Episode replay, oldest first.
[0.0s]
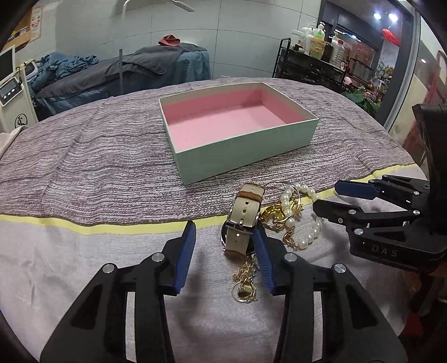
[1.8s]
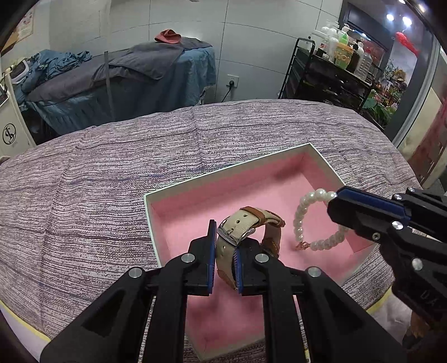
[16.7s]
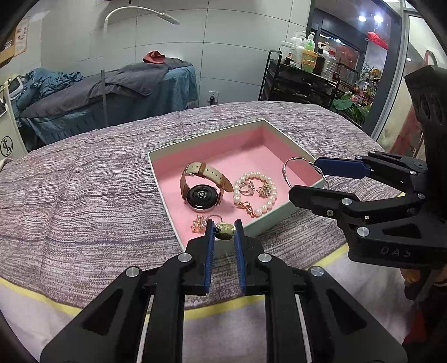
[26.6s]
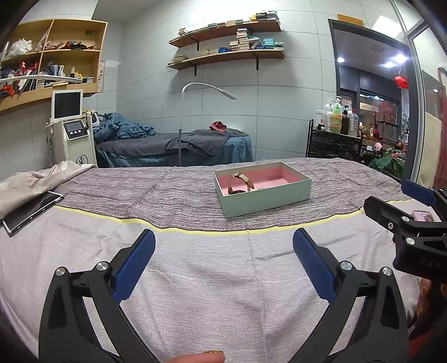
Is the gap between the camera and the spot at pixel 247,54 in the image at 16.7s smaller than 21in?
no
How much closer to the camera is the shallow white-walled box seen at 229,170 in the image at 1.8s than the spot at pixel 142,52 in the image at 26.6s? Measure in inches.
62.7in
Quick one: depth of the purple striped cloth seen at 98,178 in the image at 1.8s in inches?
7.7in
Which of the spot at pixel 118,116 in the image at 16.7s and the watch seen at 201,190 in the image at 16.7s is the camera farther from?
the spot at pixel 118,116 in the image at 16.7s
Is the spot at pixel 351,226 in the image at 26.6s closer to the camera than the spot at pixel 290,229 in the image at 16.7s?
no
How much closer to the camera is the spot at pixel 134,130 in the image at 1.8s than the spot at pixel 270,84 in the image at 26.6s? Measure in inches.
42.0in
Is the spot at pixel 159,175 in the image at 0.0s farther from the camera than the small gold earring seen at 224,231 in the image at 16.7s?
yes
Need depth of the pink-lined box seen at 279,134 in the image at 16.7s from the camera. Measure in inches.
10.0in
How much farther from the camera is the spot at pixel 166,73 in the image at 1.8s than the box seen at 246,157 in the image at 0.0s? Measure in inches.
14.1in
